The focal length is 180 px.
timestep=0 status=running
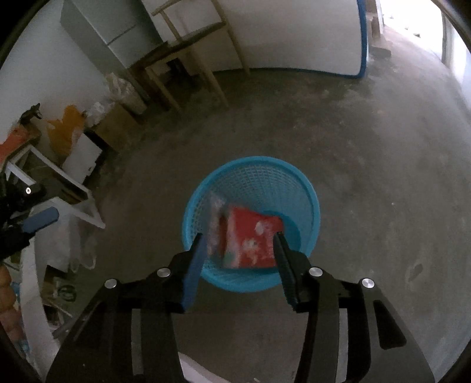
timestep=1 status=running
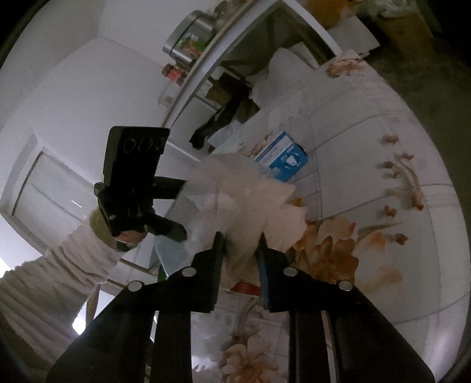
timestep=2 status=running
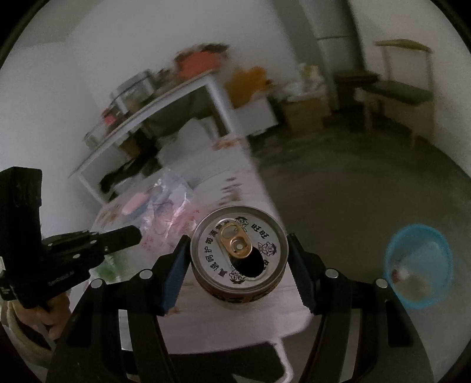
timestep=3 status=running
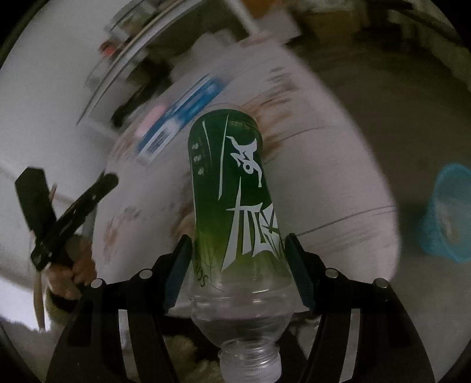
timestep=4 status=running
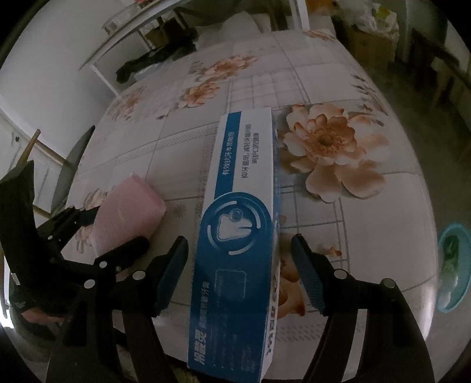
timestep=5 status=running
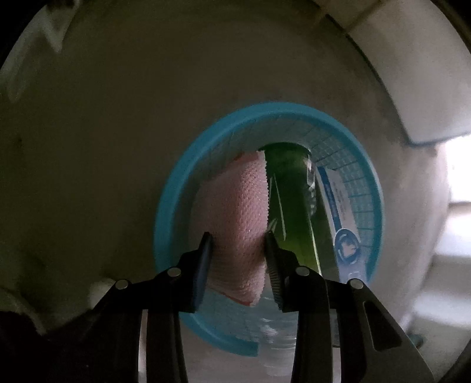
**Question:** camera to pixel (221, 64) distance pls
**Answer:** 248 millimetres

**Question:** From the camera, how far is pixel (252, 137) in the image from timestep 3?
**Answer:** 144 millimetres

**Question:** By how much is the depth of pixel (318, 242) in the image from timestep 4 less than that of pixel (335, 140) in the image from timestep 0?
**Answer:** 466 millimetres

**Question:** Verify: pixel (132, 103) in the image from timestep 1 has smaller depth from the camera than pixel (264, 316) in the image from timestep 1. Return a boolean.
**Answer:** False

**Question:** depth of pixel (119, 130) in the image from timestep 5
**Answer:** 206 millimetres

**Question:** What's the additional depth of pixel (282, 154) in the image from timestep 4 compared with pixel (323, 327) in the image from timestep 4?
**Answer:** 72 millimetres

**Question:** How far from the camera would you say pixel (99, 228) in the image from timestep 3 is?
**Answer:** 395 millimetres

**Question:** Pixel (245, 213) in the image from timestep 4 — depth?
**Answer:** 112 millimetres

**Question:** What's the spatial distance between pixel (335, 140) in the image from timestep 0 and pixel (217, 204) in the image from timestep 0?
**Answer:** 509 millimetres

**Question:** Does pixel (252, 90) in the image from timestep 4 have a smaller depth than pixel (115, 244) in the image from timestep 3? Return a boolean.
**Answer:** True

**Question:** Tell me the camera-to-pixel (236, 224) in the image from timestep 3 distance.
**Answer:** 110 millimetres

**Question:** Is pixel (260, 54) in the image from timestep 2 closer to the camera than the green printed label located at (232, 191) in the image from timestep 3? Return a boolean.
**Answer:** False

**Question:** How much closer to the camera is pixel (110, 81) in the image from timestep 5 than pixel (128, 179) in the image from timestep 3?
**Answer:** 170 millimetres

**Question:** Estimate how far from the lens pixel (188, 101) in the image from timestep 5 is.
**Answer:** 232 millimetres

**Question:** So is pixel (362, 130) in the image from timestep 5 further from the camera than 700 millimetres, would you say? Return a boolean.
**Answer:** False

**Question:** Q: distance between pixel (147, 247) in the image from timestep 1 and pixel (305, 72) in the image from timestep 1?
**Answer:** 1884 millimetres

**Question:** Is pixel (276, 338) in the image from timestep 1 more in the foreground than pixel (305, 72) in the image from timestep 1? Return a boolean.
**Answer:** True

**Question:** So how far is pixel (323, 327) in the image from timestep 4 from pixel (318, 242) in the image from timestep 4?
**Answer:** 71 millimetres

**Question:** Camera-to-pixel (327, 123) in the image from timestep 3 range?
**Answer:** 170 millimetres

